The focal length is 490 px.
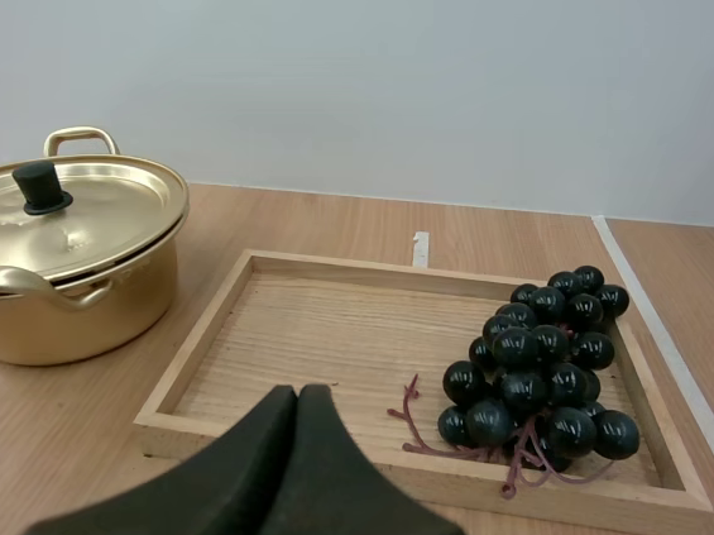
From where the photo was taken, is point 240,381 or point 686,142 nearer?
point 240,381

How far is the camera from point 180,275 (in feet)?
1.228

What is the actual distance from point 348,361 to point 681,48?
1.153 ft

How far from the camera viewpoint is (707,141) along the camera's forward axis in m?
0.412

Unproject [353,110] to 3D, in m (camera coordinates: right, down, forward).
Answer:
(-0.004, -0.141, 0.443)

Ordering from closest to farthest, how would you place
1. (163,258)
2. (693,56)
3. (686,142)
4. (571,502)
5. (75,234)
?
1. (571,502)
2. (75,234)
3. (163,258)
4. (693,56)
5. (686,142)

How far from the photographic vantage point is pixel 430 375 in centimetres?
28.3

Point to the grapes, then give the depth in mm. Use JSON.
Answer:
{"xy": [541, 368], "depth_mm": 233}

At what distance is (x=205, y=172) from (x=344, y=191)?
14.4 centimetres

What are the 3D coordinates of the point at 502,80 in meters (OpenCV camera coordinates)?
(0.121, -0.156, 0.409)

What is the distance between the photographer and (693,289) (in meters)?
0.370

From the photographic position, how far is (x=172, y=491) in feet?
0.207

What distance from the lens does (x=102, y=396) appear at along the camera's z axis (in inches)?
10.82

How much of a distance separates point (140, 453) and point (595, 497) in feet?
0.710

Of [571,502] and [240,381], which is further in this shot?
[240,381]

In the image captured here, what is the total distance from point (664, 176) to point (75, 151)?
57.8 centimetres

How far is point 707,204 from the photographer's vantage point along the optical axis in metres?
0.442

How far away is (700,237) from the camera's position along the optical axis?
0.435m
